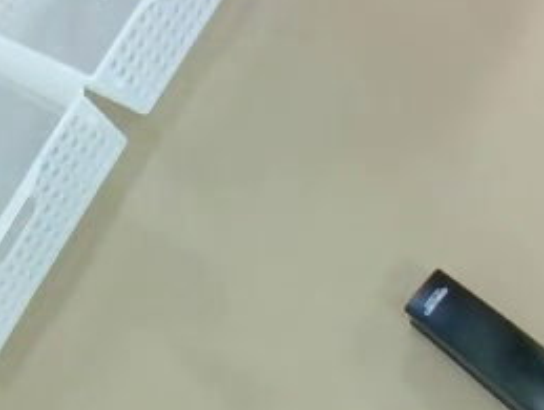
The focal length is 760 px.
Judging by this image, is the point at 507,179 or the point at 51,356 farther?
the point at 51,356

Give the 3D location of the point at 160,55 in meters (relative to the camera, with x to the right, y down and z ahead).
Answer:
(-0.076, -0.105, 0.522)

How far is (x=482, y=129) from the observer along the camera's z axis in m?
0.439

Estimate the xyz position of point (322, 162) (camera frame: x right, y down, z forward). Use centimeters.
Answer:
(3.2, -2.6, 47.3)

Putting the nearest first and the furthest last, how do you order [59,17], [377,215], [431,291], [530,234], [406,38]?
[431,291]
[530,234]
[377,215]
[406,38]
[59,17]

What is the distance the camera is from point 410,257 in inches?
16.89

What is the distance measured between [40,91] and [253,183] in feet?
0.660

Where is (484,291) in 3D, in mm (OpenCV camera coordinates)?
(117, 46, 406)

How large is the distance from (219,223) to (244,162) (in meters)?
0.043

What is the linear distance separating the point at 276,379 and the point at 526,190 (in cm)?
17.9

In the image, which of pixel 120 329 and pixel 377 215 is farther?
pixel 120 329

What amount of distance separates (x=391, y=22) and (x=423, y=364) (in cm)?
22.2

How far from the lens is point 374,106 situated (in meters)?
0.473

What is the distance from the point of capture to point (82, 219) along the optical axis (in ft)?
1.744

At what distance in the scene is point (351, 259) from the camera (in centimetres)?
44.3

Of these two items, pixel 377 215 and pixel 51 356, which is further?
pixel 51 356

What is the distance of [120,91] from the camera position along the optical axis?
0.507 metres

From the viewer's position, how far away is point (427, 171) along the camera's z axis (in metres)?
0.443

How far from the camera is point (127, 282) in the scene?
0.498 meters

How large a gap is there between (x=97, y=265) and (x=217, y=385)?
0.420ft

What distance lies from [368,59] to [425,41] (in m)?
0.039

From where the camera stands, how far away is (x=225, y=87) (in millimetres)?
524

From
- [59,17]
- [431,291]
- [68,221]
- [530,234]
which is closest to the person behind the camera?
[431,291]
